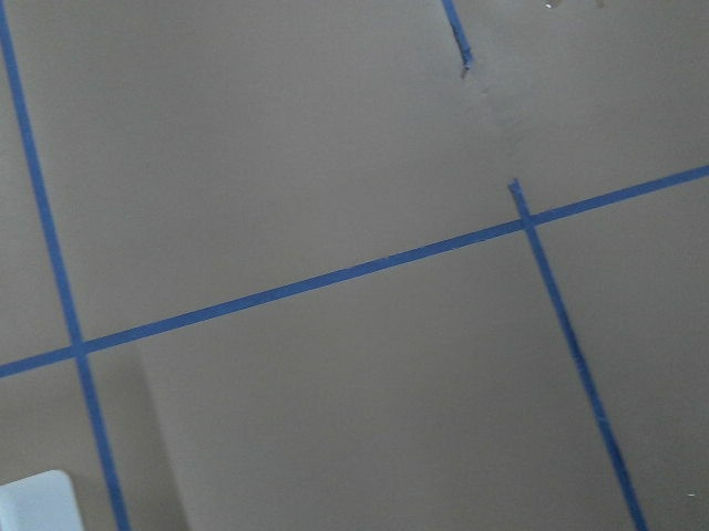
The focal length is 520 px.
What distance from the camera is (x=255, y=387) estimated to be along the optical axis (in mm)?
426

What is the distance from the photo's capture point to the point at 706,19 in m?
0.504

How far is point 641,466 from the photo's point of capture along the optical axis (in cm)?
43.5

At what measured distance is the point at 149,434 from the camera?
0.415m

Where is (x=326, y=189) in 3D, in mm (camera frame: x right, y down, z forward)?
(-25, -70, 455)

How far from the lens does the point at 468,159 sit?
467 millimetres

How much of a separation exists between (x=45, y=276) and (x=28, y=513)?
0.616ft

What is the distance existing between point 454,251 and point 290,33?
25.0 cm

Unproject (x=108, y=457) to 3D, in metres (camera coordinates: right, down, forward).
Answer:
(-0.197, 0.151, 0.411)

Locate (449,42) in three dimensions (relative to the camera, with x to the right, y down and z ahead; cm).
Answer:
(8.8, -21.2, 48.3)

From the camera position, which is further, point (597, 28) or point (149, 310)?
point (597, 28)

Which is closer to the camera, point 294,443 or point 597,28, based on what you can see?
point 294,443

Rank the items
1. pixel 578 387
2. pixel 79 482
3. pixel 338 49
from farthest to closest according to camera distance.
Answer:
pixel 338 49, pixel 578 387, pixel 79 482

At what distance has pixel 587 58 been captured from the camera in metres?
0.489

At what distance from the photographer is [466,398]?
0.435 m

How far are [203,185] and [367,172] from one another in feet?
0.472

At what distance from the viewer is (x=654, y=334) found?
17.81 inches

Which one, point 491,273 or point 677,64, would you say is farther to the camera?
point 677,64

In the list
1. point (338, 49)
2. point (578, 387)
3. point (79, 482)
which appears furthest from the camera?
point (338, 49)

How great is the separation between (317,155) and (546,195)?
0.210m

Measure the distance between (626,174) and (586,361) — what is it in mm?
177

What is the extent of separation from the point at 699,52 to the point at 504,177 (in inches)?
9.42

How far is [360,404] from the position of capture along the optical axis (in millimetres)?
429
